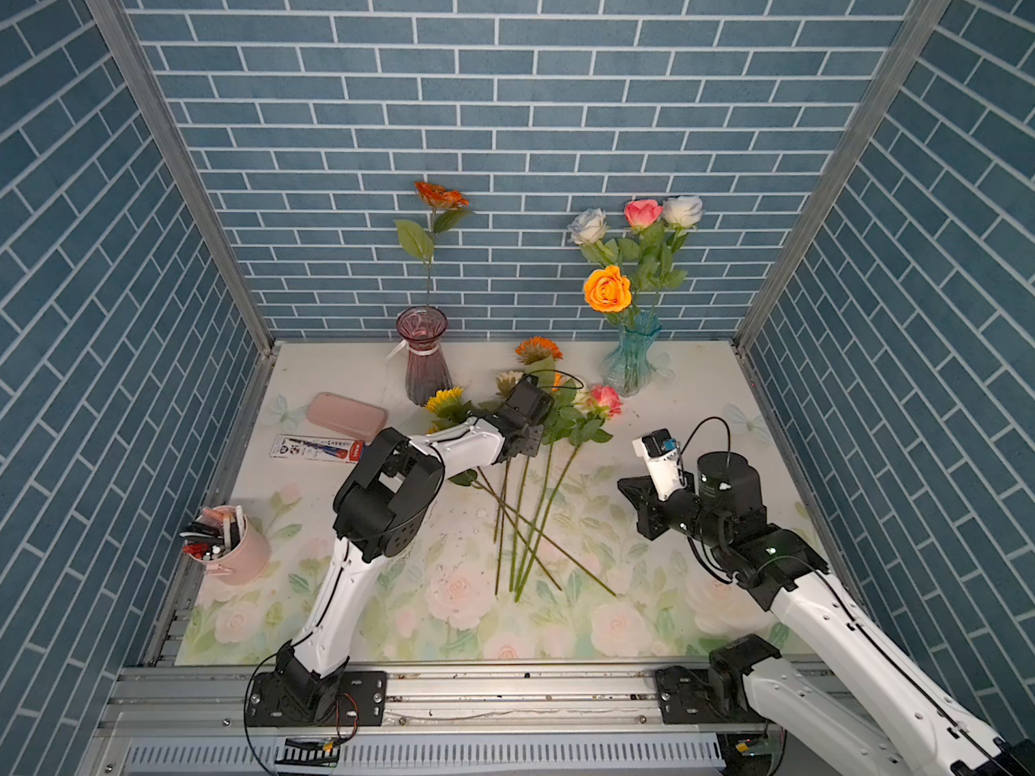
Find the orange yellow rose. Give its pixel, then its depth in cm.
(606, 289), 82.7 cm
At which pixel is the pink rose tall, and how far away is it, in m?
(649, 254), 0.970 m
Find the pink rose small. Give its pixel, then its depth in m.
(605, 402), 1.066 m
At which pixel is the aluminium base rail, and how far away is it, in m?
(445, 727), 0.733 m
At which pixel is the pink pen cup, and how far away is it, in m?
(235, 547), 0.789 m
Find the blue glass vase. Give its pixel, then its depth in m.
(628, 368), 1.083 m
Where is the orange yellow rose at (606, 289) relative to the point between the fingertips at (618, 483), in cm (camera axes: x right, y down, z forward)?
-1.2, -31.3, 3.1
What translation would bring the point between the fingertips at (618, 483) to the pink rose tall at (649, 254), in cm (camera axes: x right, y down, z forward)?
10.5, -40.9, 17.4
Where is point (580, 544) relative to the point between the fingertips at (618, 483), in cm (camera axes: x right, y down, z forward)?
-3.8, 13.4, 11.9
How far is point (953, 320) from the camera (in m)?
0.711
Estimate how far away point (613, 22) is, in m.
0.754
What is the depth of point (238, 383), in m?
1.151
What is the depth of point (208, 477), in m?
1.038
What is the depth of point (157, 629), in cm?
86.1
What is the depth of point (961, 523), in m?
0.702
